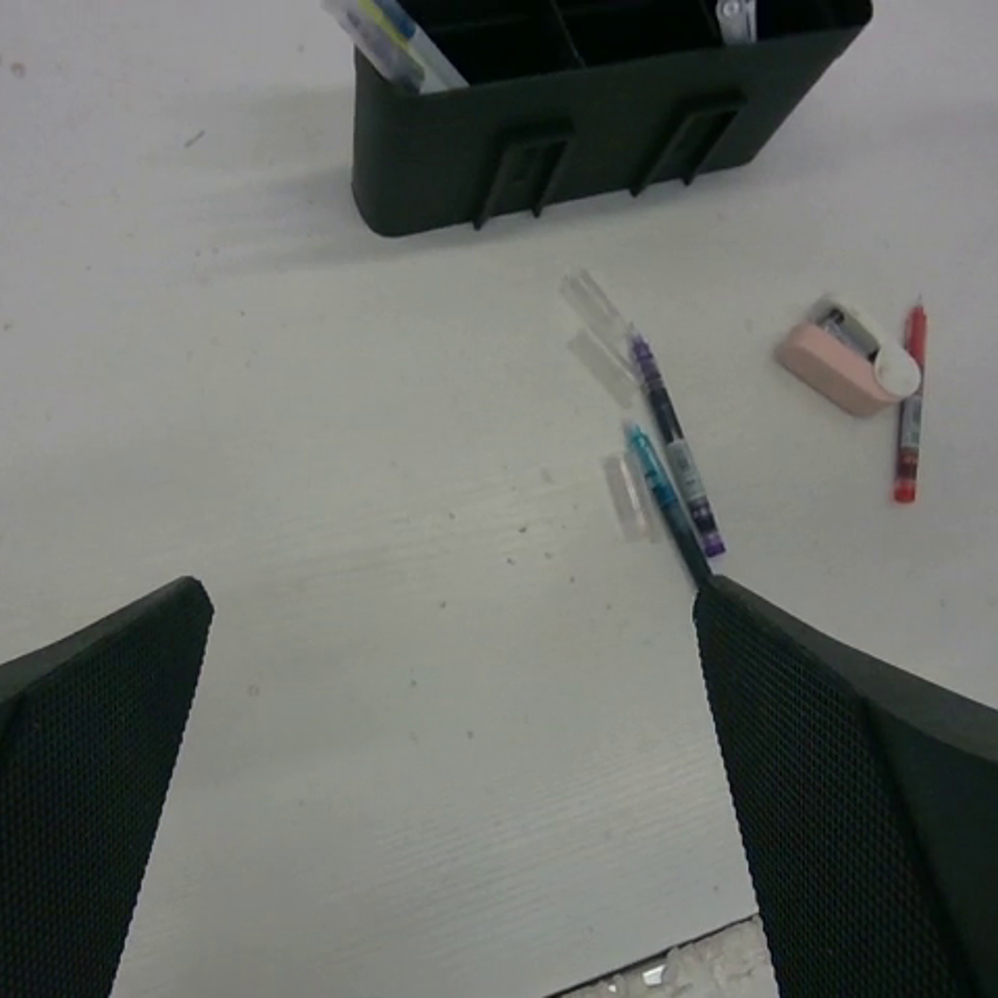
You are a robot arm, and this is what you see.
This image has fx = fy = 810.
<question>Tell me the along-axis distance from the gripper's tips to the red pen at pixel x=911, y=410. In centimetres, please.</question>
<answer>24 centimetres</answer>
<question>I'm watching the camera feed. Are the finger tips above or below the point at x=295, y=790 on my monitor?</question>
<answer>Above</answer>
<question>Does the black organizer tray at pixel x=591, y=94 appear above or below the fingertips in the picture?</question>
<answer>Above</answer>
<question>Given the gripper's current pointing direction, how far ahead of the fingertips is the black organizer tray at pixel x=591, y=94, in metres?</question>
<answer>0.27 metres</answer>
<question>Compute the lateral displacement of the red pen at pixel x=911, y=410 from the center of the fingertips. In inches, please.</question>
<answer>9 inches right</answer>
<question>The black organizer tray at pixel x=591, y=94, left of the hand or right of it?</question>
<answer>Right</answer>
